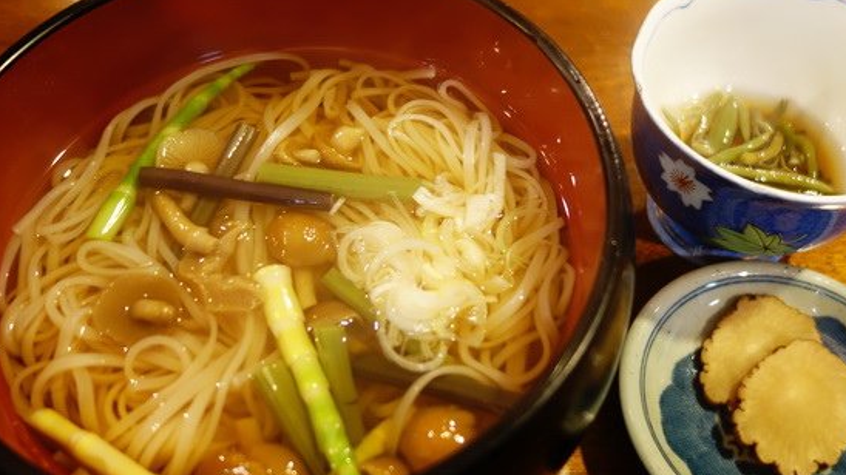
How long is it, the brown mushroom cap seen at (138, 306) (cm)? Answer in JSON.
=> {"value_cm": 3}
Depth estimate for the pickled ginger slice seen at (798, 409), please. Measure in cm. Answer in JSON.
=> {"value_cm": 31}
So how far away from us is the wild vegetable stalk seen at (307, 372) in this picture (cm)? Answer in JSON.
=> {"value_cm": 30}
